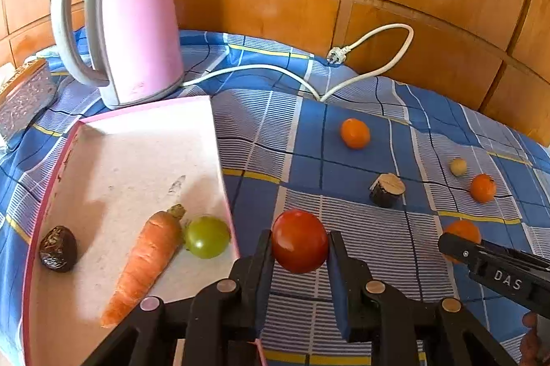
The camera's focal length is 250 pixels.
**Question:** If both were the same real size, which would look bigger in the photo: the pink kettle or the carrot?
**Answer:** the carrot

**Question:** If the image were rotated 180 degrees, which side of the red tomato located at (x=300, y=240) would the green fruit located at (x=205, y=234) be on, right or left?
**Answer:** right

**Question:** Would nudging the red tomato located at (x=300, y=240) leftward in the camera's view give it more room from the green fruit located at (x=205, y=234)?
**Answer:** no

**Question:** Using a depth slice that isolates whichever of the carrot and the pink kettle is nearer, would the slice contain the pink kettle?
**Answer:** no

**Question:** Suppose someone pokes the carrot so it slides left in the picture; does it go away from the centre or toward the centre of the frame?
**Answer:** away from the centre

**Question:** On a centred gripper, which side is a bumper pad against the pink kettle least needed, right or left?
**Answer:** right

